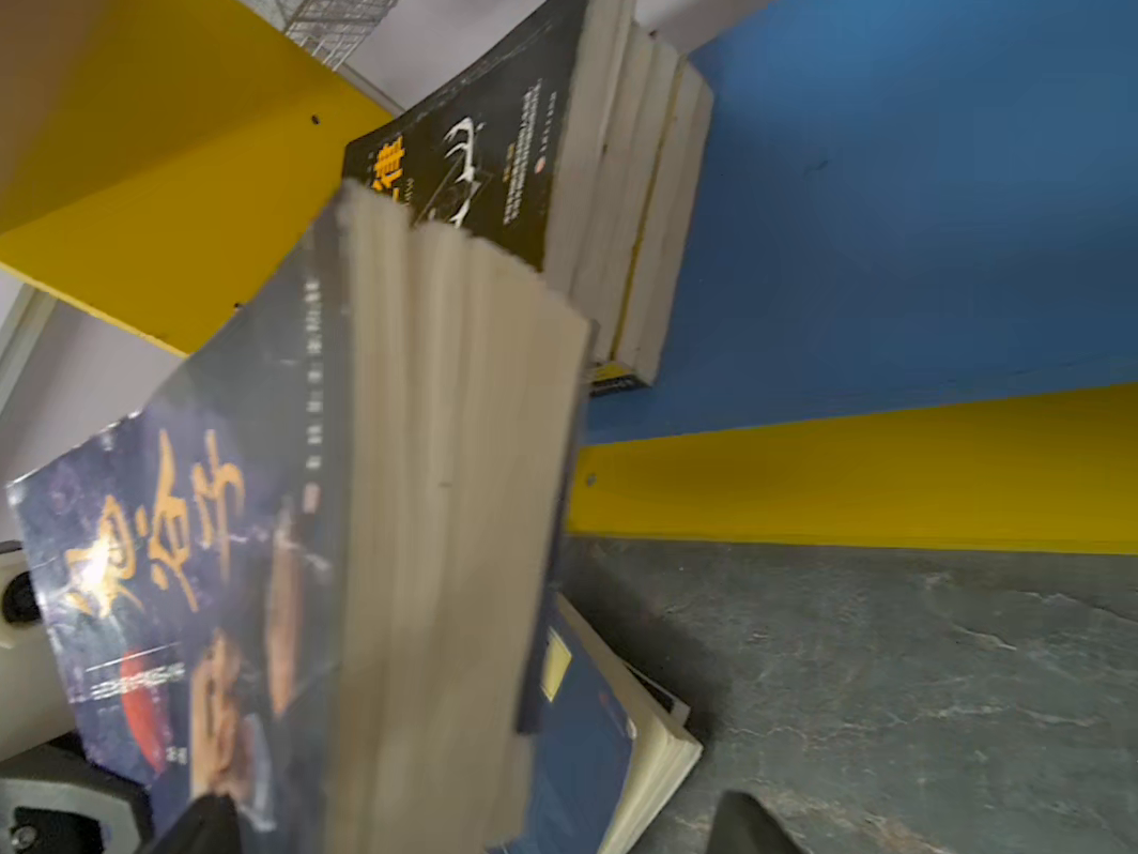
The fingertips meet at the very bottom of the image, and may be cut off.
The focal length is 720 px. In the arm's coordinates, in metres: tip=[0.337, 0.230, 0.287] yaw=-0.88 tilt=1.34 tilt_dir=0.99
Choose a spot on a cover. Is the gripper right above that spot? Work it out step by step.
Cover: pixel (185, 523)
Where the gripper would land: (461, 835)
Gap right in the image ≈ -0.059 m
Gap up in the image ≈ 0.065 m
Image right, in the arm's axes = (cos(yaw), sin(yaw)) = (cos(-0.88), sin(-0.88)) = (0.637, -0.771)
Image up, in the arm's axes = (-sin(yaw), cos(yaw)) = (0.771, 0.637)
Move = gap right × image right + gap up × image up = -0.059 × (0.637, -0.771) + 0.065 × (0.771, 0.637) = (0.013, 0.087) m
Goal = tip + move = (0.337, 0.230) + (0.013, 0.087) = (0.350, 0.317) m
Distance to move = √(0.013² + 0.087²) = 0.088 m
Lined up (within 0.02 m)? 0.088 ≥ 0.02, so no
